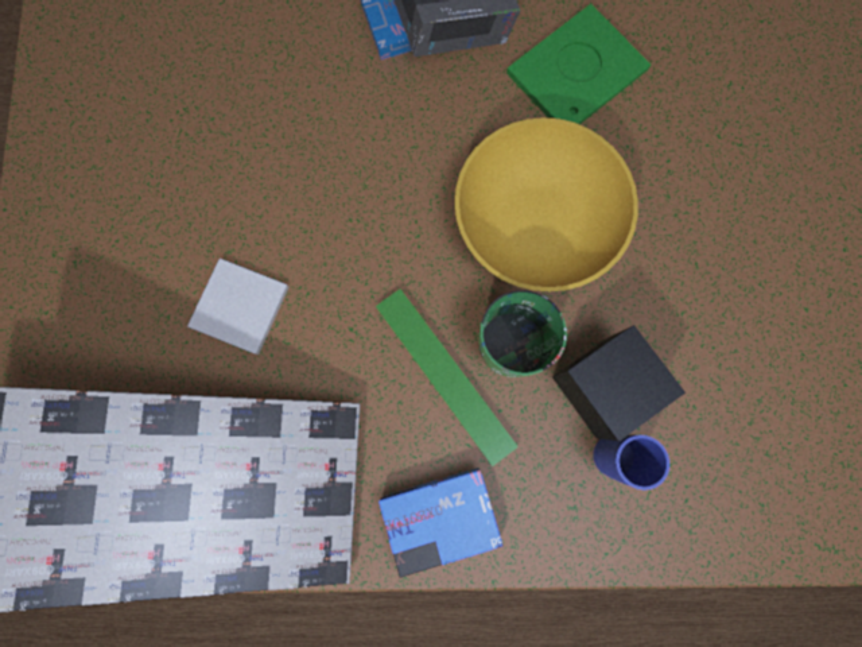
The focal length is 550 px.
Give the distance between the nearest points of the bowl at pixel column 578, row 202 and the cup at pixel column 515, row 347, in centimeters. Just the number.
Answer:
0.8
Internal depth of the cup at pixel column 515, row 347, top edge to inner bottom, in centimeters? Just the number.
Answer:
5.9
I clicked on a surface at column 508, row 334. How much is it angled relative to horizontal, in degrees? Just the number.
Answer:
0
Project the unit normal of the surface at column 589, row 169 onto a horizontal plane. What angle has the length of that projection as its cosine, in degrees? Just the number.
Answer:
40
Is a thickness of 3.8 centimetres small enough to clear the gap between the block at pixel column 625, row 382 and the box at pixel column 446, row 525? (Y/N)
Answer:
Y
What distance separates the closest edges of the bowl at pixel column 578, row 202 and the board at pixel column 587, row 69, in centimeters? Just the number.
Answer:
2.3
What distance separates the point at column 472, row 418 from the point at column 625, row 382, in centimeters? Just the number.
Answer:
11.0
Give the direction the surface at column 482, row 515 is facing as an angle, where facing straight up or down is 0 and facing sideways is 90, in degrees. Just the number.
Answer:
0
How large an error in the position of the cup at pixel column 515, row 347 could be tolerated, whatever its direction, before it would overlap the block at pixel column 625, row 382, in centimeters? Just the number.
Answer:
1.1
